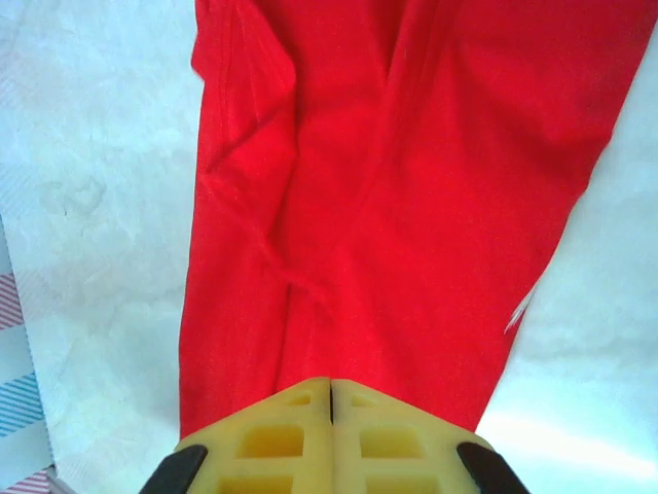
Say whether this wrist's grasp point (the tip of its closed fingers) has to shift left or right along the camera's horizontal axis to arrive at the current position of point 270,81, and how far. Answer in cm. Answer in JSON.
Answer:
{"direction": "left", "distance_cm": 3.3}

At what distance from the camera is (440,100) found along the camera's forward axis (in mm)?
186

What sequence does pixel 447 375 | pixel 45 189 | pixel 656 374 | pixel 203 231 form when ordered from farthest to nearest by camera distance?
pixel 45 189 > pixel 203 231 > pixel 447 375 > pixel 656 374

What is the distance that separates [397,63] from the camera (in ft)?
0.63

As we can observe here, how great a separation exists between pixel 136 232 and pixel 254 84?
21.0cm

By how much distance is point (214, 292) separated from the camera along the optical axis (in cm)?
31.5

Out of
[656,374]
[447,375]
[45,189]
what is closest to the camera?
[656,374]

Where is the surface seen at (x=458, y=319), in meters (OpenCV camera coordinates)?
(0.068, 0.036, 0.205)

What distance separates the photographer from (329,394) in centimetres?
8.1

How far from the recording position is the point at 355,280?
23.5 centimetres

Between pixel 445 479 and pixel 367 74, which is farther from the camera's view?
pixel 367 74

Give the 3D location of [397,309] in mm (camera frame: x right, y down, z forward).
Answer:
(40, 34, 223)

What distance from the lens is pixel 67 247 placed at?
0.48m

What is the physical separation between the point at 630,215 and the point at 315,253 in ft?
0.51

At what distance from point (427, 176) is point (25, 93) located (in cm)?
50.5

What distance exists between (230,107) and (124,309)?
0.27 meters

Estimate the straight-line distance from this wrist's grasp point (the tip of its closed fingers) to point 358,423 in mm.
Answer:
23

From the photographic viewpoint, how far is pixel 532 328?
0.623 feet

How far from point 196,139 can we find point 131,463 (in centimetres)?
41.3

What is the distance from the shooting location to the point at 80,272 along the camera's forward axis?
0.47 metres

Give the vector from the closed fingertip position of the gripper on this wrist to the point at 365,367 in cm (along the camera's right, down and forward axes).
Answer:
(2.3, 3.7, 14.9)

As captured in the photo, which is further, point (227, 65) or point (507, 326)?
point (227, 65)

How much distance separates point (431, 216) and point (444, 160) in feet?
0.09

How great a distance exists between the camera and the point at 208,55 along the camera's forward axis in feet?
0.88

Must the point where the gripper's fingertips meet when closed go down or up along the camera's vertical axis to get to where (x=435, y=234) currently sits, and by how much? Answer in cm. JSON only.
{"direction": "up", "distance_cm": 4.2}

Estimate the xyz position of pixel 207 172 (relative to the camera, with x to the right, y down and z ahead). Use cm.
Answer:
(-8.3, -5.4, 28.5)

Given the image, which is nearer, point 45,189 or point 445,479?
point 445,479
